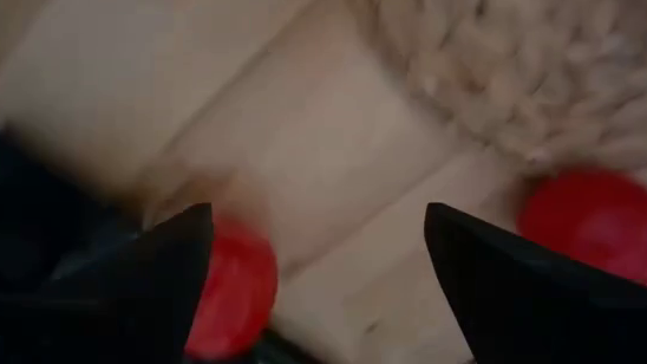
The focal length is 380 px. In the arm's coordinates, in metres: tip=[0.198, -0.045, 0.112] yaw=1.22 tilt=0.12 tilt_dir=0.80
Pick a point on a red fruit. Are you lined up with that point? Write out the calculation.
Red fruit: at (592, 215)
Going straight down, the gripper lands at: (281, 100)
Gap right in the picture ≈ 0.177 m
Gap up in the picture ≈ -0.059 m
Picture right, in the arm's axes = (cos(yaw), sin(yaw)) = (cos(1.22), sin(1.22)) = (0.344, 0.939)
Picture up, in the arm's axes = (-sin(yaw), cos(yaw)) = (-0.939, 0.344)
Move = gap right × picture right + gap up × picture up = 0.177 × (0.344, 0.939) + (-0.059) × (-0.939, 0.344) = (0.116, 0.146) m
Target = tip + move = (0.198, -0.045) + (0.116, 0.146) = (0.314, 0.101) m
Length of the move = √(0.116² + 0.146²) = 0.186 m
Lined up (within 0.02 m)? 0.186 ≥ 0.02, so no
